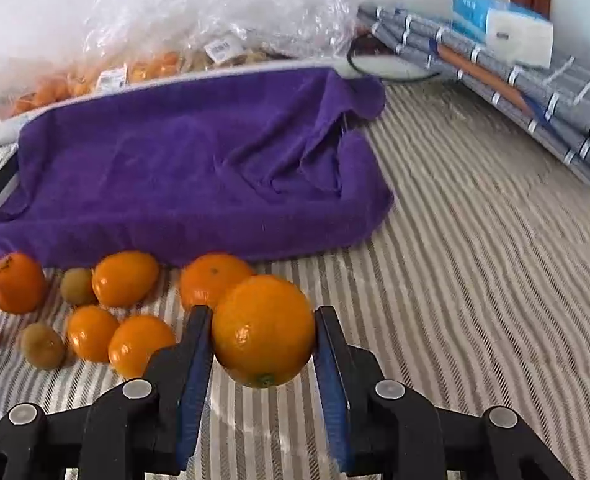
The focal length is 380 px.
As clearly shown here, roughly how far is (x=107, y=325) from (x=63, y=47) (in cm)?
51.1

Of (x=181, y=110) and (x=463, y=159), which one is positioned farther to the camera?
(x=181, y=110)

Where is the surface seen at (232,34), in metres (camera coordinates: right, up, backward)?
(-0.071, 0.248, -0.411)

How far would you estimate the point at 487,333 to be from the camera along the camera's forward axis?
185 millimetres

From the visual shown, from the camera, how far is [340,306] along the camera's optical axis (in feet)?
0.679

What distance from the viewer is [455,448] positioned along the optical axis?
0.218 feet

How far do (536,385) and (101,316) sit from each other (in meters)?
0.233

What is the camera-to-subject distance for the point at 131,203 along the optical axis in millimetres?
278

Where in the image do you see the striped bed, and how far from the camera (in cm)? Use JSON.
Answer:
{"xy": [504, 294], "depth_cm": 20.0}

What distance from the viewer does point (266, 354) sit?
0.098m

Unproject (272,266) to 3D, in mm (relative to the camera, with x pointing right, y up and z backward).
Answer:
(-14, -16, -231)

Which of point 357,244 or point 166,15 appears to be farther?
point 166,15

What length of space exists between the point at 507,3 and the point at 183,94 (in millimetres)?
401

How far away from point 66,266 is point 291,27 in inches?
13.04

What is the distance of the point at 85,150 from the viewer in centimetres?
34.8

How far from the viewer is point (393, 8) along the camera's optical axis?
1.155 feet

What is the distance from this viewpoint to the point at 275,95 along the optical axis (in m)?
0.350

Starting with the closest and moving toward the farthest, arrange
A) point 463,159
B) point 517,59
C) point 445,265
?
point 445,265 → point 463,159 → point 517,59
